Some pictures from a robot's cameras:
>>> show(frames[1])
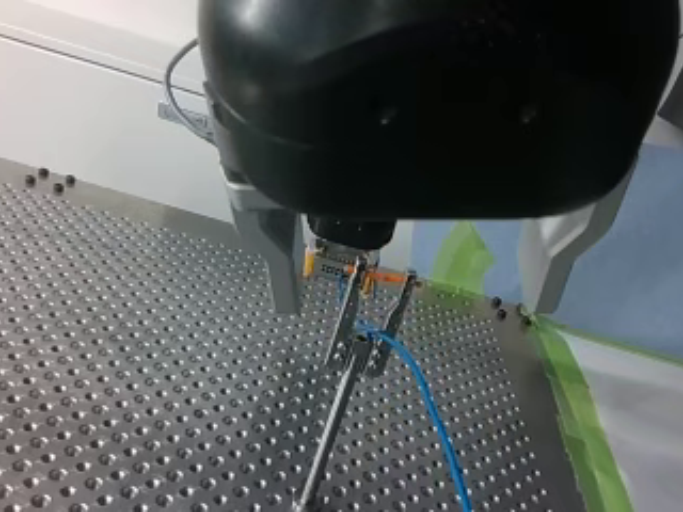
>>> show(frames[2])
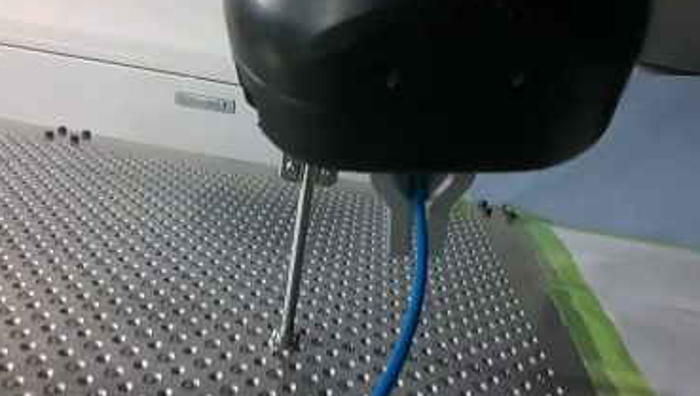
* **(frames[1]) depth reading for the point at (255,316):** 57.4 centimeters
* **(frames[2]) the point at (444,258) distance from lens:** 52.9 centimeters
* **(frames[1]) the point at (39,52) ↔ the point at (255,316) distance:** 78.5 centimeters
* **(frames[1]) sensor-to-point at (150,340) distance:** 49.9 centimeters
